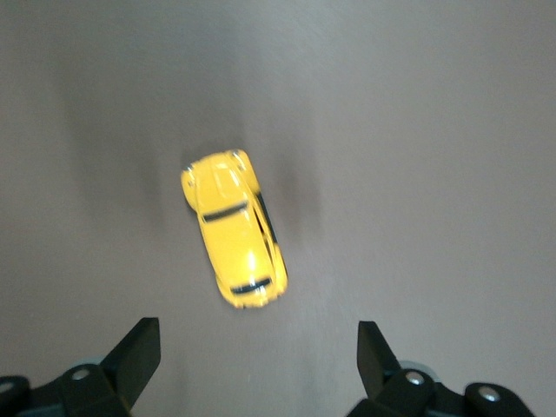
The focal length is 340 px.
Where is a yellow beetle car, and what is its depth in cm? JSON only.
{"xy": [221, 187], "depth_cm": 20.7}
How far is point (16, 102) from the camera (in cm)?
22.2
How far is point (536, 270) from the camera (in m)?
0.248
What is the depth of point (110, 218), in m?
0.232
